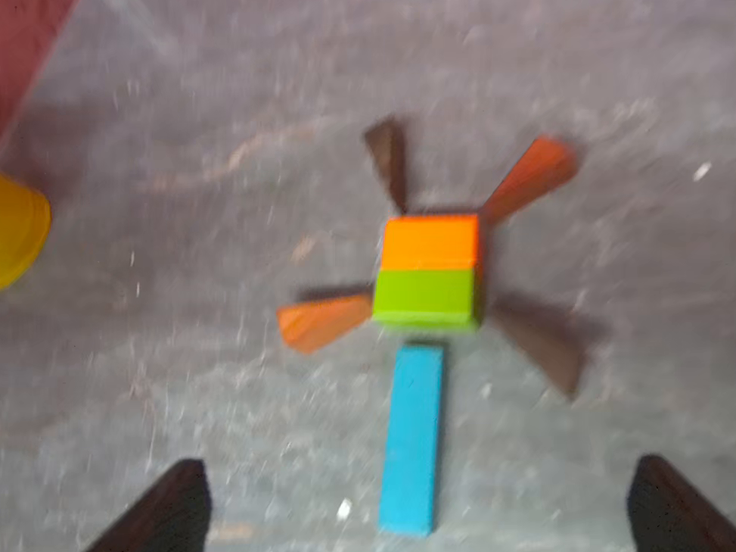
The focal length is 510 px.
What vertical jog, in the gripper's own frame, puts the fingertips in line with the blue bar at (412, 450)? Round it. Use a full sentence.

The up/down move of the end effector in its own frame that lines it up with the blue bar at (412, 450) is 15 centimeters down.

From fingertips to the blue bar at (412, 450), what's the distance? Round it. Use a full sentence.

The Euclidean distance from the gripper fingertips to the blue bar at (412, 450) is 21 centimeters.

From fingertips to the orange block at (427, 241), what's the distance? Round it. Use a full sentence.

The Euclidean distance from the gripper fingertips to the orange block at (427, 241) is 22 centimeters.

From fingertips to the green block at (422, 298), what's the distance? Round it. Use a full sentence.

The Euclidean distance from the gripper fingertips to the green block at (422, 298) is 21 centimeters.

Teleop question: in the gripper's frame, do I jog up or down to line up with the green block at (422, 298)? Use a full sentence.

For pointing at the green block at (422, 298), the required vertical shift in the gripper's frame is down.

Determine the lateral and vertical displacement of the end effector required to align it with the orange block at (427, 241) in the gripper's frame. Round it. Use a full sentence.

Aligning the claw with the orange block at (427, 241) in the gripper's own frame takes 1 centimeter right and 7 centimeters down.

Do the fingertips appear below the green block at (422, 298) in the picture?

Yes.

